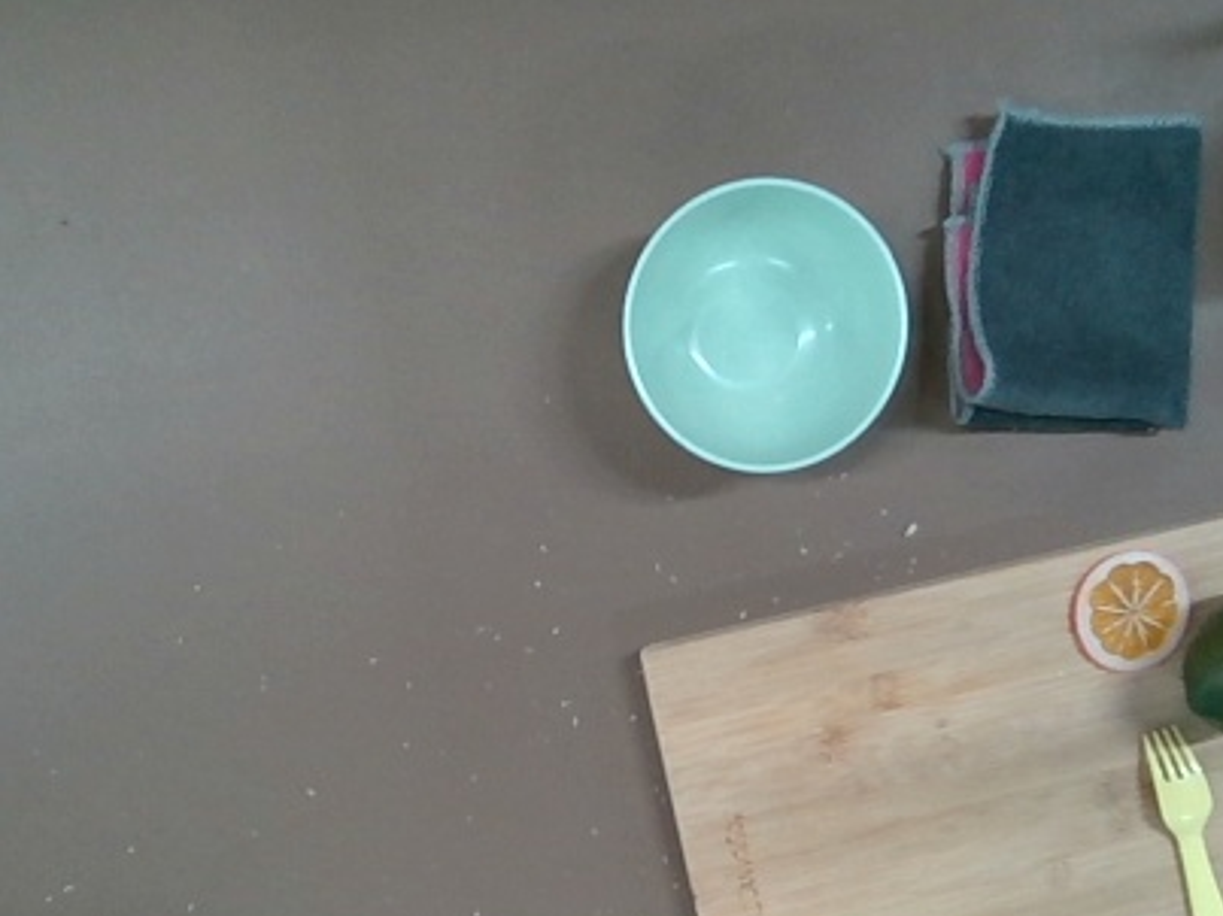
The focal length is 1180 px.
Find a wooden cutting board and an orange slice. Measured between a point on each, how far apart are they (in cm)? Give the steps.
Wooden cutting board: pixel (924, 841), depth ≈ 57.3 cm
Orange slice: pixel (1133, 599), depth ≈ 55.7 cm
Gap in the image plane ≈ 15.2 cm
Depth gap = 57.3 − 55.7 = 1.6 cm
Total distance = √(gap in the image plane² + depth gap²) = √(15.2² + 1.6²) = 15.3 cm
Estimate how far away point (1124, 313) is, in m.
0.531
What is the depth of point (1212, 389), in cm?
56.0
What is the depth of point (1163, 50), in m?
0.533
